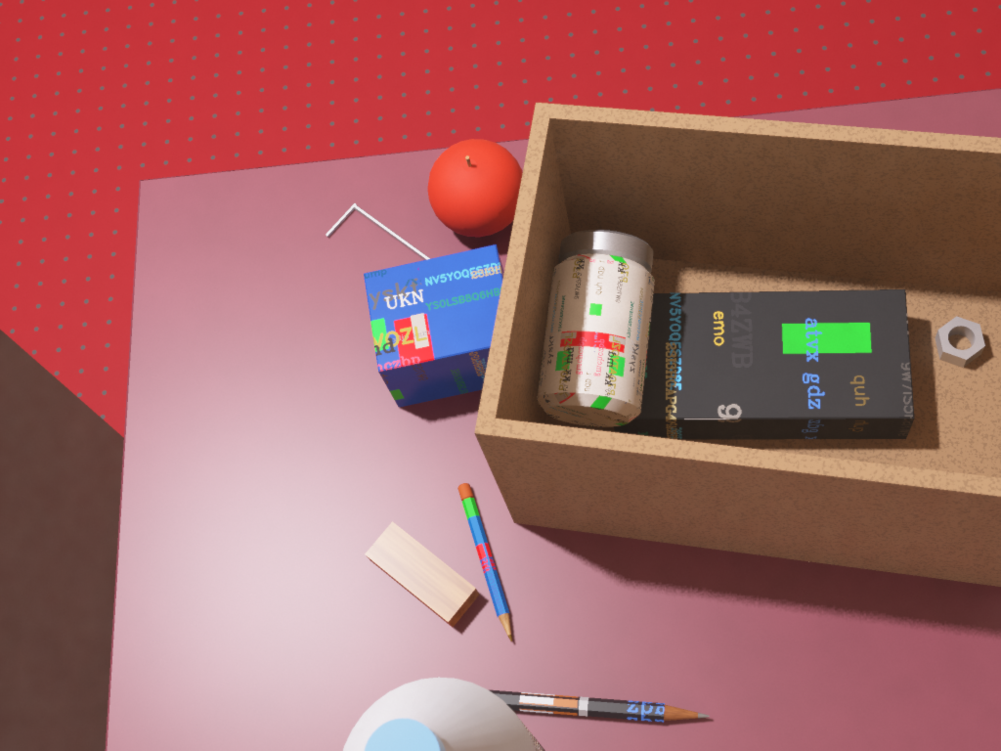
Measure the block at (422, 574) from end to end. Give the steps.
Physical size: about 7.2 cm
Opposite edges: (378, 538), (466, 610)
Size in the image = sqrt((466 - 378)^2 + (610 - 538)^2) = 114 px
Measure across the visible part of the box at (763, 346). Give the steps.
Physical size: about 9.1 cm
Opposite edges: (763, 292), (764, 439)
Size in the image = sqrt((764 - 763)^2 + (439 - 292)^2) = 147 px
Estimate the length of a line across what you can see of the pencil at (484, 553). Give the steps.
Physical size: about 10.3 cm
Opposite edges: (463, 483), (511, 640)
Size in the image = sqrt((511 - 463)^2 + (640 - 483)^2) = 164 px
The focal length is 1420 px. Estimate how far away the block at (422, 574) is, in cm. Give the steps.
Distance = focal length * physical size / size in the image = 1420 * 7.2 / 114 = 89.7 cm
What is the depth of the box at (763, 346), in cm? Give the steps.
Distance = focal length * physical size / size in the image = 1420 * 9.1 / 147 = 87.9 cm
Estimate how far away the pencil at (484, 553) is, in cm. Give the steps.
Distance = focal length * physical size / size in the image = 1420 * 10.3 / 164 = 89.2 cm
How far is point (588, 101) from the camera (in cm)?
170.6
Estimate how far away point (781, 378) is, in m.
0.861
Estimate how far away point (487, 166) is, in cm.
92.3
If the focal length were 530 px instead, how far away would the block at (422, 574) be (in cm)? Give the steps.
Distance = focal length * physical size / size in the image = 530 * 7.2 / 114 = 33.5 cm
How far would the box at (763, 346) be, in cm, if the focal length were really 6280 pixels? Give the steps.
Distance = focal length * physical size / size in the image = 6280 * 9.1 / 147 = 388.8 cm
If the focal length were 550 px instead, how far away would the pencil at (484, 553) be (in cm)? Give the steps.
Distance = focal length * physical size / size in the image = 550 * 10.3 / 164 = 34.5 cm
